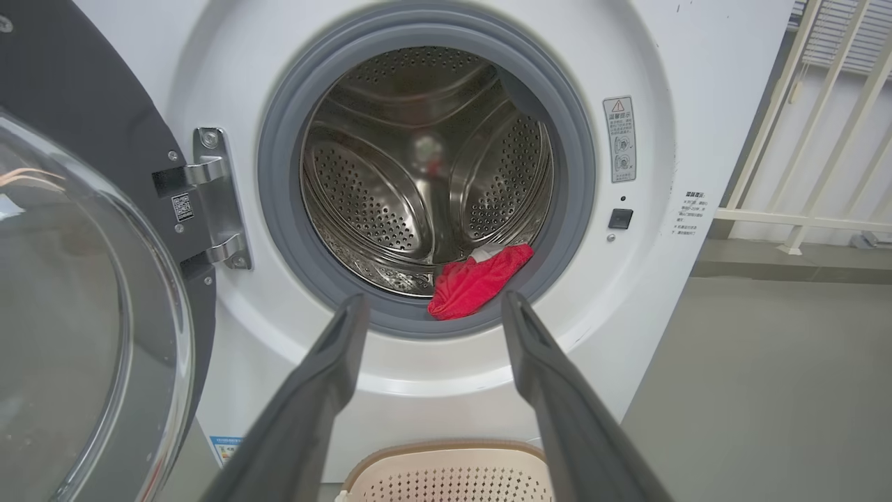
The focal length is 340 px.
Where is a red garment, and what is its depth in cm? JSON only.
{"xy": [478, 282], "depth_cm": 43.9}
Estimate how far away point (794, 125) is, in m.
1.314
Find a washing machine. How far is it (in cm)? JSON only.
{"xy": [656, 70], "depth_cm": 29.3}
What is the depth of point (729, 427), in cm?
71.1
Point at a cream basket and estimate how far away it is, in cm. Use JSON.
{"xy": [446, 473], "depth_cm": 49.6}
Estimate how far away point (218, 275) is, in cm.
35.9
